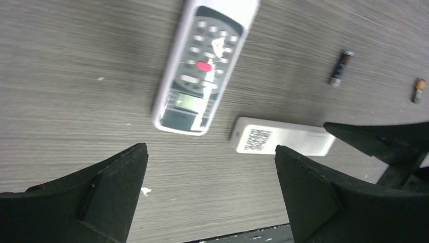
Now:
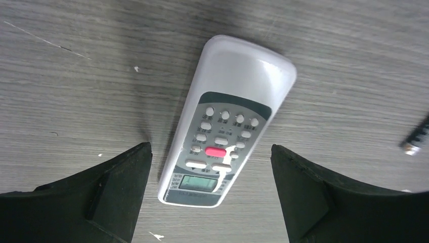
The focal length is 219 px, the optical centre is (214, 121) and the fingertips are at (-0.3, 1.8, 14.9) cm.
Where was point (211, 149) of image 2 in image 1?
[202, 63]
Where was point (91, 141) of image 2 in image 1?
[94, 62]
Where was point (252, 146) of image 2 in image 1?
[231, 64]
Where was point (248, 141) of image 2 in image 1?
[229, 57]
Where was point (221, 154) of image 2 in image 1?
[209, 69]
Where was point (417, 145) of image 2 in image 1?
[338, 77]
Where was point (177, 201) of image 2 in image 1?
[172, 126]
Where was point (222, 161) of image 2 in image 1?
[210, 77]
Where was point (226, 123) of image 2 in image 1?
[213, 38]
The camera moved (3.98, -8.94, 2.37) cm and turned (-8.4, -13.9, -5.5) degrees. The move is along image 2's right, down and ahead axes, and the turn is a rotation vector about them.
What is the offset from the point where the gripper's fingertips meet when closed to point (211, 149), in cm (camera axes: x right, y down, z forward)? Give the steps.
Same point in image 1: (202, 63)
Lens distortion: small
With the camera's turn undone = (202, 63) rotated by (8.4, 13.9, 5.5) degrees = (264, 27)
Parallax in y = 27 - 149 = -122 px
Pixels from centre = 27 - 121 = -94 px
Depth = (focal length * move down - pixels from centre * move ahead) / parallax = (219 * (-8.94) - (-94) * 2.37) / (-122) = (-1957.86 - (-222.78)) / (-122) = -1735.08 / (-122) = 14.2 cm
Right of the camera = (x - centre x) * depth / focal length = (211 - 214) * 14.2 / 219 = -0.2 cm
Down from the camera = (y - centre y) * depth / focal length = (149 - 121) * 14.2 / 219 = 1.8 cm
From the fingertips = (right, down, depth) - fingertips = (-0.2, 1.8, 14.2) - (-0.3, 1.8, 14.9) = (0.1, 0.0, -0.7) cm
Between the fingers? yes
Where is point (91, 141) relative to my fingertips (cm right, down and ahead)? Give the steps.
Same point in image 1: (94, 62)
Lens distortion: small
With the camera's turn undone = (94, 62) rotated by (8.4, 13.9, 5.5) degrees = (159, 25)
Parallax in y = 25 - 141 = -116 px
Pixels from centre = 25 - 121 = -96 px
Depth = (focal length * move down - pixels from centre * move ahead) / parallax = (219 * (-8.94) - (-96) * 2.37) / (-116) = (-1957.86 - (-227.52)) / (-116) = -1730.34 / (-116) = 14.9 cm
Right of the camera = (x - centre x) * depth / focal length = (91 - 214) * 14.9 / 219 = -8.4 cm
Down from the camera = (y - centre y) * depth / focal length = (141 - 121) * 14.9 / 219 = 1.4 cm
From the fingertips = (right, down, depth) - fingertips = (-8.4, 1.4, 14.9) - (-0.3, 1.8, 14.9) = (-8.1, -0.4, 0.0) cm
Between the fingers? no
